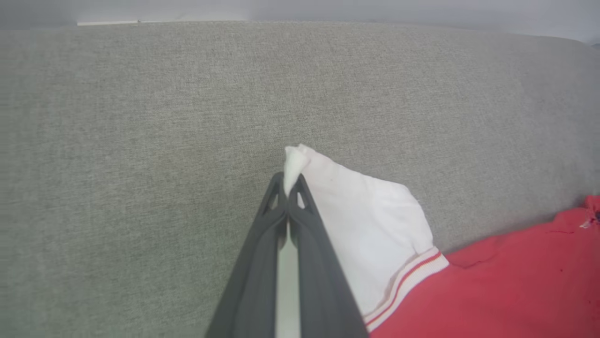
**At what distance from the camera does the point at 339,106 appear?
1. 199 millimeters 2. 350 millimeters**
1

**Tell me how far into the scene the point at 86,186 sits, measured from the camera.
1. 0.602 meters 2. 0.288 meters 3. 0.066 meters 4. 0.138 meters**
4

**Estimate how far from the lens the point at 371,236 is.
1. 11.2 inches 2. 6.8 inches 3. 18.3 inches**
2

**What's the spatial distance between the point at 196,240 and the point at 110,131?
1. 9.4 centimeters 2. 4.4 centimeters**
1

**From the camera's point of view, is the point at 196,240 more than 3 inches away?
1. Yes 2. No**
1

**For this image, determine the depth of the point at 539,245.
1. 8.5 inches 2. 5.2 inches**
1

